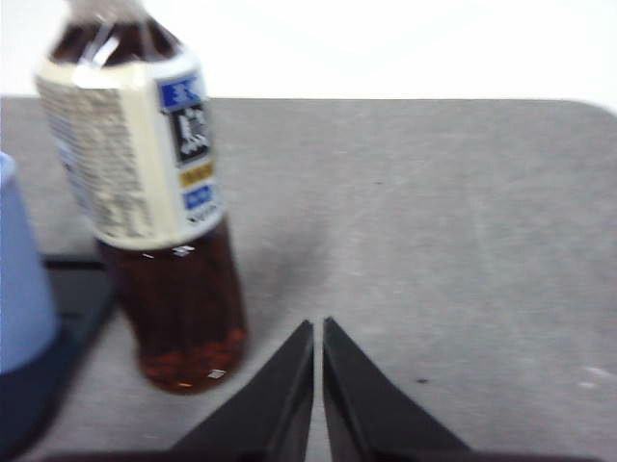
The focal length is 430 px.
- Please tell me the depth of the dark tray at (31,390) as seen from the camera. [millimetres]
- 235 millimetres, roughly.
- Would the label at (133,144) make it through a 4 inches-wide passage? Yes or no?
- Yes
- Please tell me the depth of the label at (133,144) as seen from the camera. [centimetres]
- Looks like 16.8 centimetres.
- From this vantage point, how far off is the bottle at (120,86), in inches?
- 6.2 inches from the camera.
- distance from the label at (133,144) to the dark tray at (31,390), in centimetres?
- I get 16.1 centimetres.
